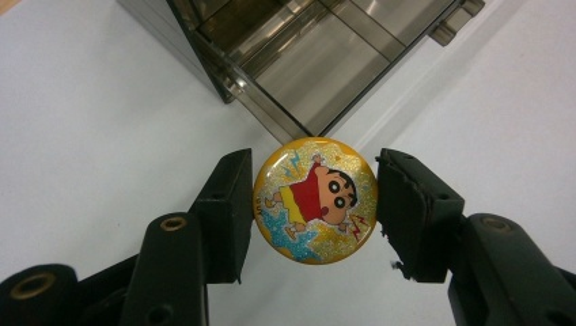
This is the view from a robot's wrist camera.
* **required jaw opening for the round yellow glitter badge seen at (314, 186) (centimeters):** 3.7
